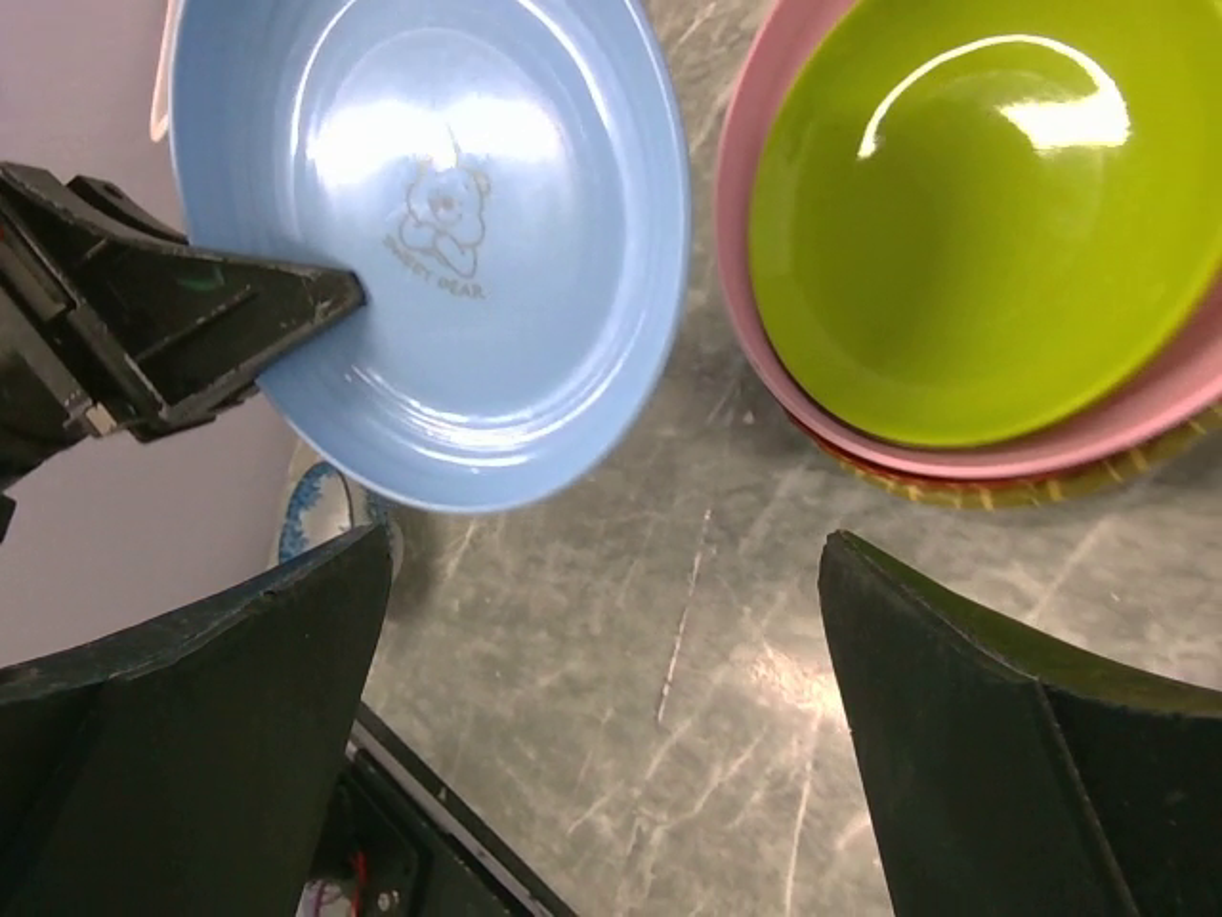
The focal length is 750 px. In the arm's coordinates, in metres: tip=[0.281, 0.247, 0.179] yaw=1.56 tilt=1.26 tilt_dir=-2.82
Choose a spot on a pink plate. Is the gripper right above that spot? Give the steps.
Pink plate: pixel (1177, 386)
Spot straight below the gripper: (959, 589)
Error right in the picture ≈ 0.080 m
Error up in the picture ≈ 0.044 m
Picture right, in the arm's axes = (cos(yaw), sin(yaw)) = (cos(1.56), sin(1.56)) = (0.011, 1.000)
Picture up, in the arm's axes = (-sin(yaw), cos(yaw)) = (-1.000, 0.011)
Move = error right × picture right + error up × picture up = 0.080 × (0.011, 1.000) + 0.044 × (-1.000, 0.011) = (-0.043, 0.080) m
New position = tip + move = (0.281, 0.247) + (-0.043, 0.080) = (0.238, 0.327) m
Length of the move = √((-0.043)² + 0.080²) = 0.091 m
Lined up (within 0.02 m)? 0.091 ≥ 0.02, so no
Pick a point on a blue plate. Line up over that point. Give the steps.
Blue plate: pixel (478, 153)
Spot straight below the gripper: (959, 589)
Error right in the picture ≈ -0.068 m
Error up in the picture ≈ 0.130 m
Picture right, in the arm's axes = (cos(yaw), sin(yaw)) = (cos(1.56), sin(1.56)) = (0.011, 1.000)
Picture up, in the arm's axes = (-sin(yaw), cos(yaw)) = (-1.000, 0.011)
Move = error right × picture right + error up × picture up = -0.068 × (0.011, 1.000) + 0.130 × (-1.000, 0.011) = (-0.131, -0.067) m
New position = tip + move = (0.281, 0.247) + (-0.131, -0.067) = (0.150, 0.180) m
Length of the move = √((-0.131)² + (-0.067)²) = 0.147 m
Already lined up (within 0.02 m)? 0.147 ≥ 0.02, so no
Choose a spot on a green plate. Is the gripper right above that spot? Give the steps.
Green plate: pixel (986, 205)
Spot straight below the gripper: (959, 589)
Error right in the picture ≈ 0.042 m
Error up in the picture ≈ 0.111 m
Picture right, in the arm's axes = (cos(yaw), sin(yaw)) = (cos(1.56), sin(1.56)) = (0.011, 1.000)
Picture up, in the arm's axes = (-sin(yaw), cos(yaw)) = (-1.000, 0.011)
Move = error right × picture right + error up × picture up = 0.042 × (0.011, 1.000) + 0.111 × (-1.000, 0.011) = (-0.111, 0.043) m
New position = tip + move = (0.281, 0.247) + (-0.111, 0.043) = (0.170, 0.290) m
Length of the move = √((-0.111)² + 0.043²) = 0.119 m
Lined up (within 0.02 m)? 0.119 ≥ 0.02, so no
